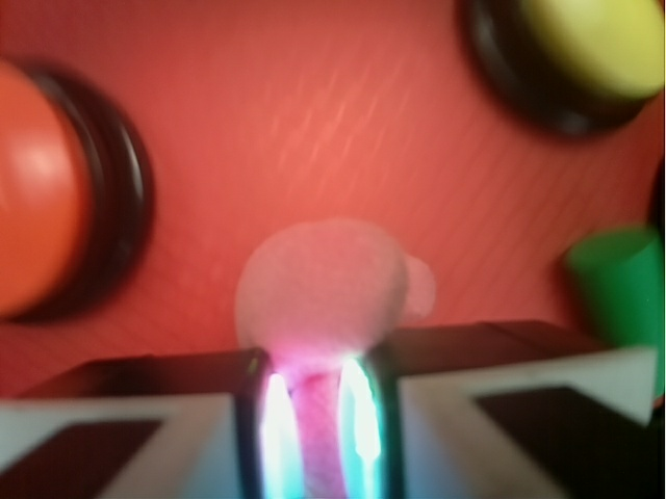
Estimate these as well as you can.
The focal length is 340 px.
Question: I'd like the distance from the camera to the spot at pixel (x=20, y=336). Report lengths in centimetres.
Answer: 12.2 centimetres

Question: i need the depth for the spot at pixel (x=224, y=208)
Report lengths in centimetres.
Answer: 12.6 centimetres

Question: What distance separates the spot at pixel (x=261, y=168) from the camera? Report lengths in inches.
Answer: 5.0 inches

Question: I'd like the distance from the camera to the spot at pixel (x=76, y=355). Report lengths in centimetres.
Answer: 12.5 centimetres

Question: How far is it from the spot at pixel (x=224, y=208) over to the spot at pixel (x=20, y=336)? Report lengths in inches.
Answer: 3.7 inches

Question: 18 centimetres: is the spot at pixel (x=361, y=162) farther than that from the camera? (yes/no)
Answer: no

